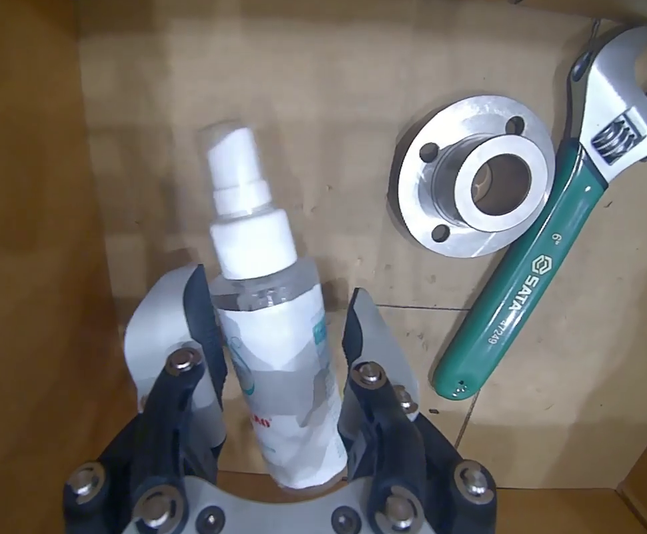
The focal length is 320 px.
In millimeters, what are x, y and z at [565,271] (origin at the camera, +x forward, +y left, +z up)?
(141, -100, -2)

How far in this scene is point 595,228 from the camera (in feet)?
0.445

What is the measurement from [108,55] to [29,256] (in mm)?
75

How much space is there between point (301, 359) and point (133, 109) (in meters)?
0.109

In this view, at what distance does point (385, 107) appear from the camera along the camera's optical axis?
0.119 meters

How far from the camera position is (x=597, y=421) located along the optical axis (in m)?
0.168

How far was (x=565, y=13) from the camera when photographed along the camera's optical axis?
0.366ft

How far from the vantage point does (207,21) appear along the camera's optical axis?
0.348 feet

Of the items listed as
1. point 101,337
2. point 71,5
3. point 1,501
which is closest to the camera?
point 1,501

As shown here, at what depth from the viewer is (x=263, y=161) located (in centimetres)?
12.1

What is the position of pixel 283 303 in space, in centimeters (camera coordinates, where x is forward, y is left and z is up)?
(9.5, 1.2, -1.1)

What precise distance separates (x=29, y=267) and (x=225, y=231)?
6.4 centimetres

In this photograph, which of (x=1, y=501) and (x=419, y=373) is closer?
(x=1, y=501)

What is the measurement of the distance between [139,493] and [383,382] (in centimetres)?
6.4

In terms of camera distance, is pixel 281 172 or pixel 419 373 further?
pixel 419 373

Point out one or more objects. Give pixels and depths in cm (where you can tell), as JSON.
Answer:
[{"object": "green-handled adjustable wrench", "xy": [539, 261], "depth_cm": 13.1}, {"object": "spray bottle", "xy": [257, 242], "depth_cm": 9.9}, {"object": "round metal flange", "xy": [472, 186]}]

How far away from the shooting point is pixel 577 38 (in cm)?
11.5

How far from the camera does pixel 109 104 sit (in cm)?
11.1
